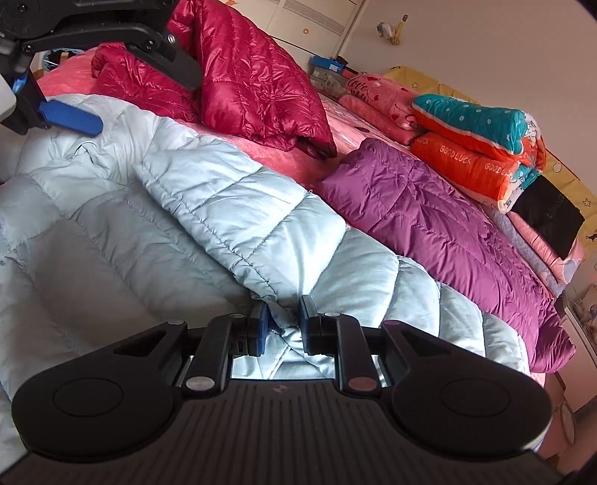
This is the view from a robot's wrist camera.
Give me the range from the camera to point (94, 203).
Roughly 15.2 cm
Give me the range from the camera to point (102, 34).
Roughly 7.0 cm
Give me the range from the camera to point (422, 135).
Roughly 127.6 cm
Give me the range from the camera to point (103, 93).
Roughly 29.1 cm
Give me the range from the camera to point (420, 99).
Roughly 119.6 cm
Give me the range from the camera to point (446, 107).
Roughly 105.5 cm
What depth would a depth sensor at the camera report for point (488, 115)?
Roughly 84.8 cm
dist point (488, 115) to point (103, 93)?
Roughly 127.2 cm
